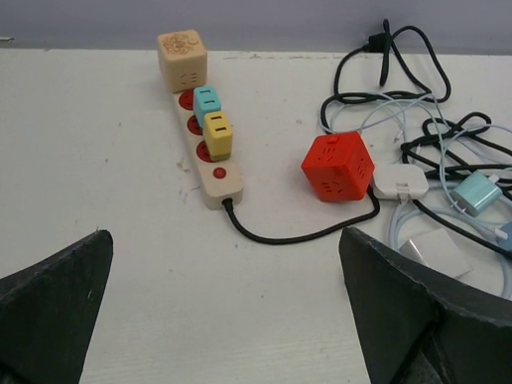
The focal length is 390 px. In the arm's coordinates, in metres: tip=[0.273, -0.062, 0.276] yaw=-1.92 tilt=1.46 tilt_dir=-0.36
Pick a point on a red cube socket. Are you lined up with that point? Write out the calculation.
Red cube socket: at (337, 166)
Going straight down, the gripper lands at: (215, 360)
Gap right in the picture: about 0.124 m
Gap up in the picture: about 0.182 m
Picture right, in the arm's axes = (cos(yaw), sin(yaw)) = (cos(-1.92), sin(-1.92)) = (-0.342, -0.940)
Picture up, in the arm's axes = (-sin(yaw), cos(yaw)) = (0.940, -0.342)
Move = gap right * picture right + gap up * picture up = 0.124 * (-0.342, -0.940) + 0.182 * (0.940, -0.342) = (0.129, -0.179) m
New position = tip + move = (0.273, -0.062) + (0.129, -0.179) = (0.402, -0.241) m
Length of the move = sqrt(0.129^2 + (-0.179)^2) = 0.221 m
Lined up (within 0.02 m)? 0.221 >= 0.02, so no
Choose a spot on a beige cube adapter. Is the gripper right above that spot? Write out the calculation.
Beige cube adapter: at (181, 50)
Going straight down, the gripper lands at: (215, 360)
Gap right in the picture: about -0.060 m
Gap up in the picture: about 0.341 m
Picture right, in the arm's axes = (cos(yaw), sin(yaw)) = (cos(-1.92), sin(-1.92)) = (-0.342, -0.940)
Picture up, in the arm's axes = (-sin(yaw), cos(yaw)) = (0.940, -0.342)
Move = gap right * picture right + gap up * picture up = -0.060 * (-0.342, -0.940) + 0.341 * (0.940, -0.342) = (0.341, -0.060) m
New position = tip + move = (0.273, -0.062) + (0.341, -0.060) = (0.614, -0.122) m
Length of the move = sqrt(0.341^2 + (-0.060)^2) = 0.346 m
Lined up (within 0.02 m)? 0.346 >= 0.02, so no
